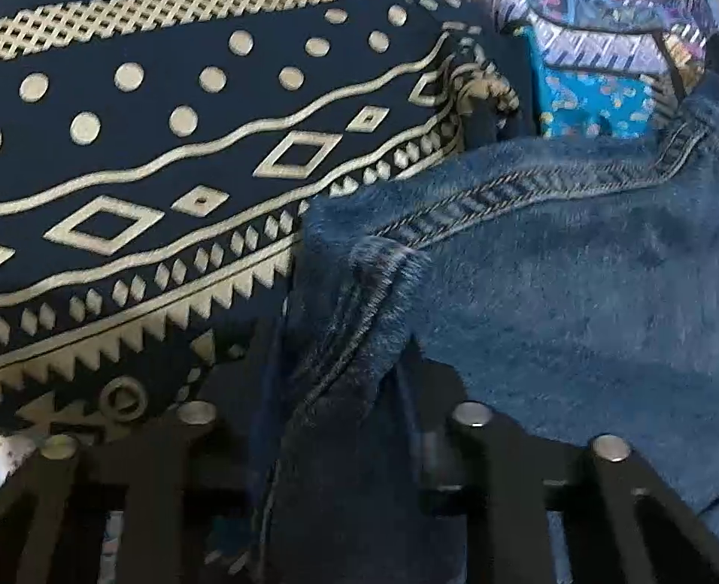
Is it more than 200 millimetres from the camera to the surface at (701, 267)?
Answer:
Nope.
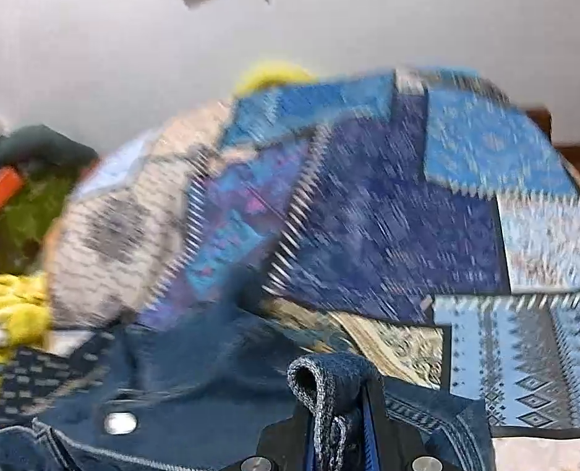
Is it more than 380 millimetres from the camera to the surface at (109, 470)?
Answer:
Nope.
